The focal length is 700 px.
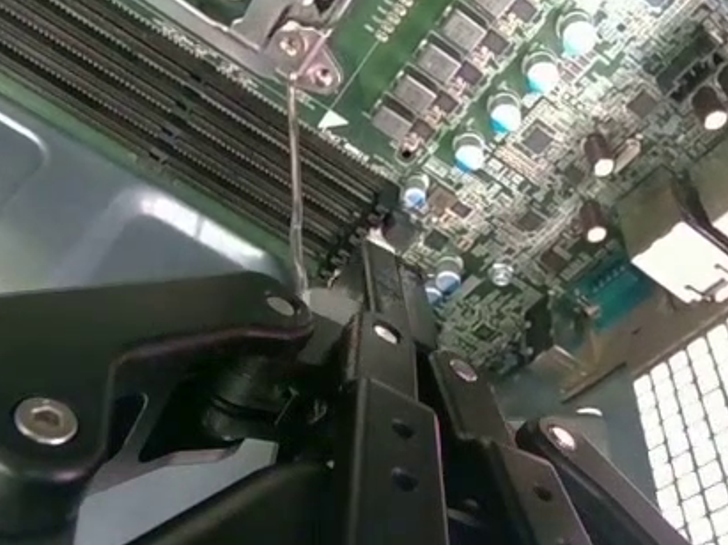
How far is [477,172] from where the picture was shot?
0.213m

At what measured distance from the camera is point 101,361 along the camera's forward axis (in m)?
0.079

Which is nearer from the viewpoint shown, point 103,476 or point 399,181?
point 103,476

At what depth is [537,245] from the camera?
0.227 meters

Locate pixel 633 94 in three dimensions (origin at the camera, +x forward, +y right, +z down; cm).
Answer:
(19.4, 7.2, -4.7)

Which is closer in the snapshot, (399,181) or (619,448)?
(619,448)

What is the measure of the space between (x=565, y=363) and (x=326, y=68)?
0.378ft

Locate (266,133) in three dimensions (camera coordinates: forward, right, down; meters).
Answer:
(0.212, -0.029, -0.041)

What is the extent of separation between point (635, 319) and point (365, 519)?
0.552 feet

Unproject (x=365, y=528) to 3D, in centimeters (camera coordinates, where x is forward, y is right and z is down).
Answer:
(7.0, 0.0, 2.6)

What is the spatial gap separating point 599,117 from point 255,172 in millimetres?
102

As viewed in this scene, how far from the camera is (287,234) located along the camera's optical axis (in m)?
0.233

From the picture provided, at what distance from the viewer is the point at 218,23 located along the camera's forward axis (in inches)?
7.48

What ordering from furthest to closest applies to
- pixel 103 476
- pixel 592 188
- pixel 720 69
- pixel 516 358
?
pixel 516 358
pixel 592 188
pixel 720 69
pixel 103 476

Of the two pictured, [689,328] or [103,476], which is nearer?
[103,476]

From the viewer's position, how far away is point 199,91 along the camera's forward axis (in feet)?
0.675

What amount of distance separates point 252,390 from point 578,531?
1.98 inches

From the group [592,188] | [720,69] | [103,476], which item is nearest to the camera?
[103,476]

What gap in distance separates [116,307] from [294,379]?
0.105ft

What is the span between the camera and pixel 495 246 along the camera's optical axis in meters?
0.229

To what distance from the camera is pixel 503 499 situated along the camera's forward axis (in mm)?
89

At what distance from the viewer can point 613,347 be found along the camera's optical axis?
219 mm

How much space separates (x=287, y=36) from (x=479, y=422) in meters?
0.122
